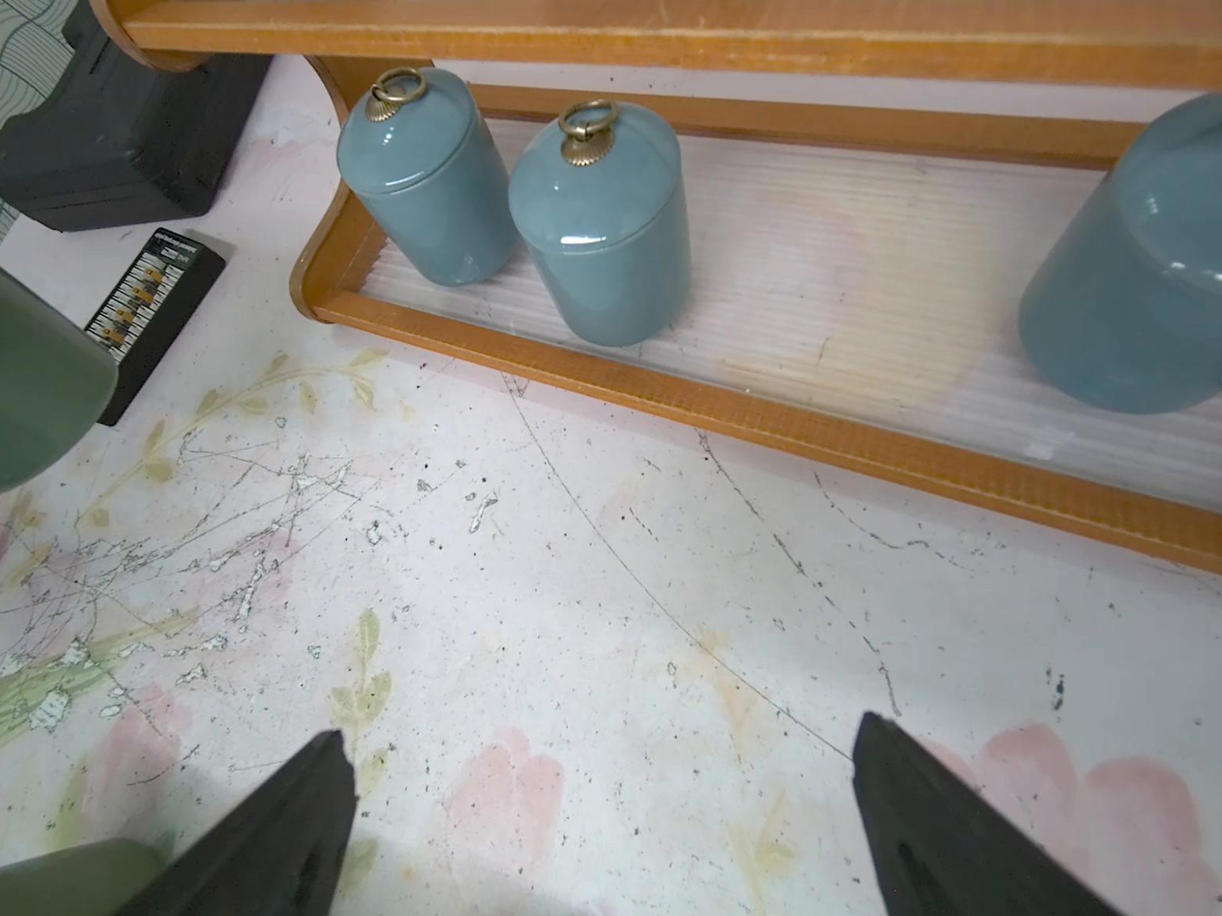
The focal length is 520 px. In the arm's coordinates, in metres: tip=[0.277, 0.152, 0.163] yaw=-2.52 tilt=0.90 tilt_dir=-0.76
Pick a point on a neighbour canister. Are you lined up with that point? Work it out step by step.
Neighbour canister: pixel (1195, 274)
Spot straight below the gripper: (679, 728)
Error right in the picture ~ 0.164 m
Error up in the picture ~ 0.116 m
Picture right, in the arm's axes = (cos(yaw), sin(yaw)) = (cos(-2.52), sin(-2.52)) = (-0.813, -0.582)
Picture up, in the arm's axes = (-sin(yaw), cos(yaw)) = (0.582, -0.813)
Move = error right * picture right + error up * picture up = 0.164 * (-0.813, -0.582) + 0.116 * (0.582, -0.813) = (-0.066, -0.190) m
Target = tip + move = (0.277, 0.152) + (-0.066, -0.190) = (0.211, -0.038) m
Distance to move = sqrt((-0.066)**2 + (-0.190)**2) = 0.201 m
Lined up (within 0.02 m)? 0.201 >= 0.02, so no
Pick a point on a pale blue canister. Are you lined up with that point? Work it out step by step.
Pale blue canister: pixel (416, 150)
Spot straight below the gripper: (679, 728)
Error right in the picture ~ -0.102 m
Error up in the picture ~ 0.229 m
Picture right, in the arm's axes = (cos(yaw), sin(yaw)) = (cos(-2.52), sin(-2.52)) = (-0.813, -0.582)
Picture up, in the arm's axes = (-sin(yaw), cos(yaw)) = (0.582, -0.813)
Move = error right * picture right + error up * picture up = -0.102 * (-0.813, -0.582) + 0.229 * (0.582, -0.813) = (0.216, -0.127) m
Target = tip + move = (0.277, 0.152) + (0.216, -0.127) = (0.493, 0.025) m
Distance to move = sqrt(0.216**2 + (-0.127)**2) = 0.251 m
Lined up (within 0.02 m)? 0.251 >= 0.02, so no
